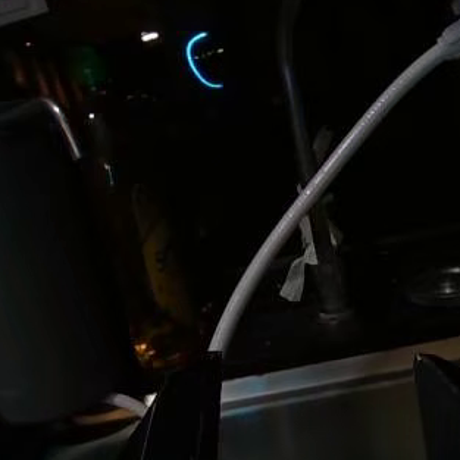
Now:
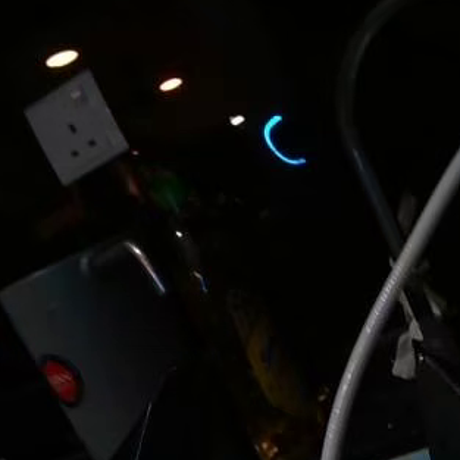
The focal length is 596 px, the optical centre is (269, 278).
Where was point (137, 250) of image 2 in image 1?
[55, 108]
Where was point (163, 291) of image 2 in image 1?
[77, 157]
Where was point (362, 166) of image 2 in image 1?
[291, 86]
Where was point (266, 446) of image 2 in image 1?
[144, 347]
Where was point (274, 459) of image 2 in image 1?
[149, 361]
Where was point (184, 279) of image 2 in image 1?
[89, 163]
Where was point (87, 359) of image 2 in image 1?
out of view
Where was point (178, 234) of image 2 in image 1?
[90, 116]
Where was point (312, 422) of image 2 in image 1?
[193, 330]
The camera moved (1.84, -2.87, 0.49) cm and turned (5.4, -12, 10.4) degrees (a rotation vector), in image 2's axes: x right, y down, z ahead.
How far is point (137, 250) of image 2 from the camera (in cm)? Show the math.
Match in image 1: (55, 108)
Lens distortion: small
Without the rotation = (55, 108) rotated by (-5.4, 12, -10.4) degrees = (170, 202)
Disparity in y = 202 - 250 = -48 px
Pixels from centre = 202 - 278 = -76 px
Depth = (focal length * move down - pixels from centre * move ahead) / disparity = (596 * (-2.87) - (-76) * 0.49) / (-48) = (-1710.52 - (-37.24)) / (-48) = -1673.28 / (-48) = 34.9 cm
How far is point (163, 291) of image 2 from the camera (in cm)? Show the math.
Match in image 1: (77, 157)
Lens distortion: small
Without the rotation = (77, 157) rotated by (-5.4, 12, -10.4) degrees = (196, 242)
Disparity in y = 242 - 291 = -49 px
Pixels from centre = 242 - 278 = -36 px
Depth = (focal length * move down - pixels from centre * move ahead) / disparity = (596 * (-2.87) - (-36) * 0.49) / (-49) = (-1710.52 - (-17.64)) / (-49) = -1692.88 / (-49) = 34.5 cm
